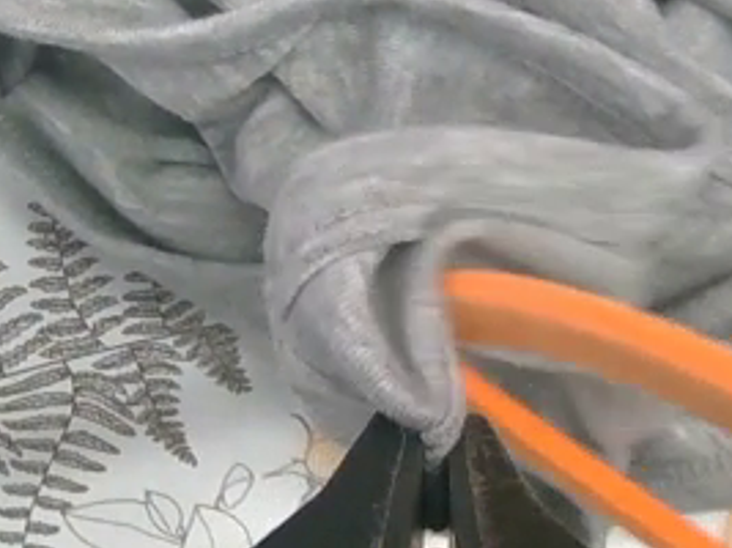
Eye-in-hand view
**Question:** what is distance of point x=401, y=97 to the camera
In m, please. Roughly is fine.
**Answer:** 0.17 meters

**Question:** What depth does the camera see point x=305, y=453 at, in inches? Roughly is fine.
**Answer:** 9 inches

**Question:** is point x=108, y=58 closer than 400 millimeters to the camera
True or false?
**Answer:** True

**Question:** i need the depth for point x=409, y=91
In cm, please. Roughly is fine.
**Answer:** 17 centimeters

